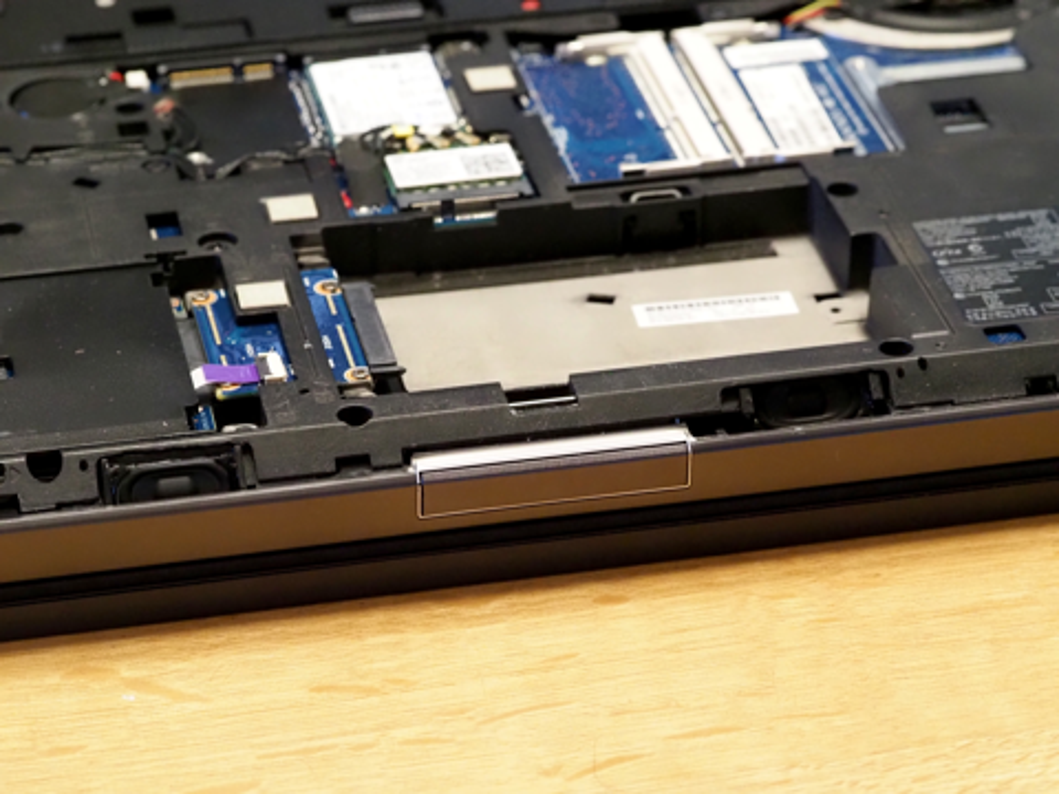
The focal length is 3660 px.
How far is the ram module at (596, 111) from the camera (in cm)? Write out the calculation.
Endpoints: (550, 56), (617, 180)
Actual size ≈ 3.3 cm
Size in the image = √((617 − 550)² + (180 − 56)²) = 141 px
Distance from the camera = focal length × actual size / size in the image = 3660 × 3.3 / 141 = 85.7 cm
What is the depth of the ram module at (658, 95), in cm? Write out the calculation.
Endpoints: (556, 50), (735, 159)
Actual size ≈ 4.9 cm
Size in the image = √((735 − 556)² + (159 − 50)²) = 210 px
Distance from the camera = focal length × actual size / size in the image = 3660 × 4.9 / 210 = 85.4 cm
